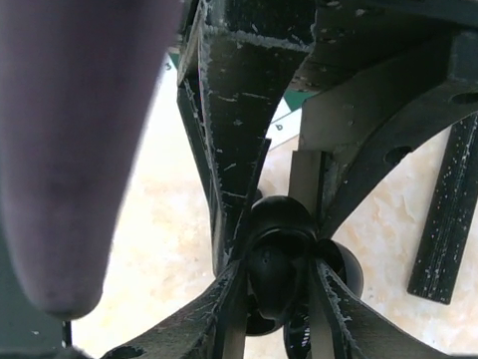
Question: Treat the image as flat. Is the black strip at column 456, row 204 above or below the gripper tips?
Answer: above

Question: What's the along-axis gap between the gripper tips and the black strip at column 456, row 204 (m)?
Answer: 0.168 meters

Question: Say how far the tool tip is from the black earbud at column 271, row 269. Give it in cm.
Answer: 1.2 centimeters

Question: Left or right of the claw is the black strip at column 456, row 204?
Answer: right

